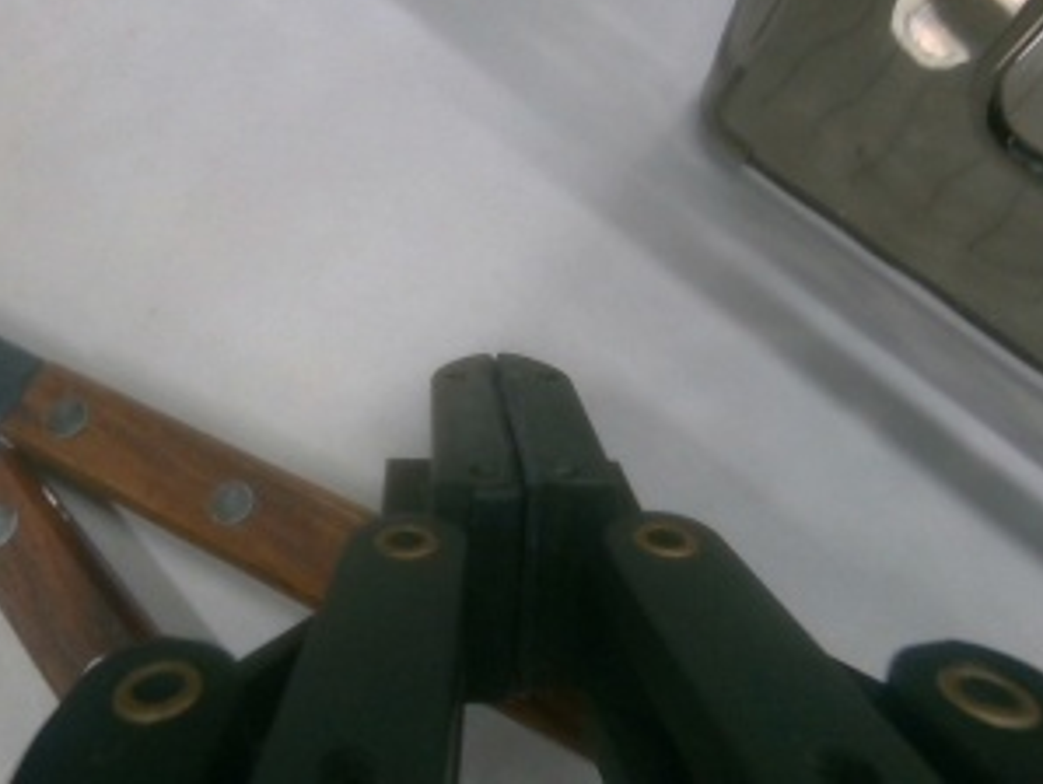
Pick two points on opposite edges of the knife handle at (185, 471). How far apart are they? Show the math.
Physical size ~ 1.3 cm
Edge pixels: (160, 523), (204, 435)
Apparent size = sqrt((204 - 160)**2 + (523 - 435)**2) = 98 px
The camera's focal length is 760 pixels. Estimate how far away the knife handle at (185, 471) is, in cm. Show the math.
Depth = focal length * physical size / apparent size = 760 * 1.3 / 98 = 10.1 cm
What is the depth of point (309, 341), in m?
0.122
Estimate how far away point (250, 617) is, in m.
0.108
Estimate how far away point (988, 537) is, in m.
0.106
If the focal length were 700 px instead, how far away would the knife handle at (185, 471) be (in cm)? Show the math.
Depth = focal length * physical size / apparent size = 700 * 1.3 / 98 = 9.3 cm
